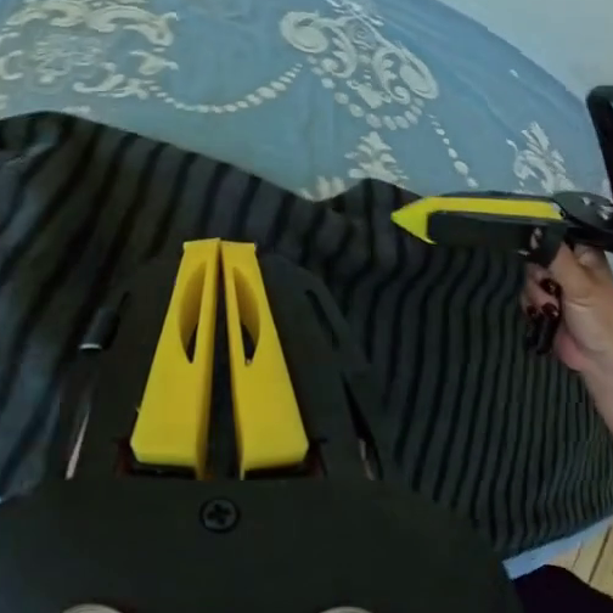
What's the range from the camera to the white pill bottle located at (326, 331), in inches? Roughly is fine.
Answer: not in view
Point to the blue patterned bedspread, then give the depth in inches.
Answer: (264, 40), 15 inches
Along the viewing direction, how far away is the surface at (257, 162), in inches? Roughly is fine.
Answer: 13
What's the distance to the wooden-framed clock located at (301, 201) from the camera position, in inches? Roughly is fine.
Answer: wooden-framed clock not found
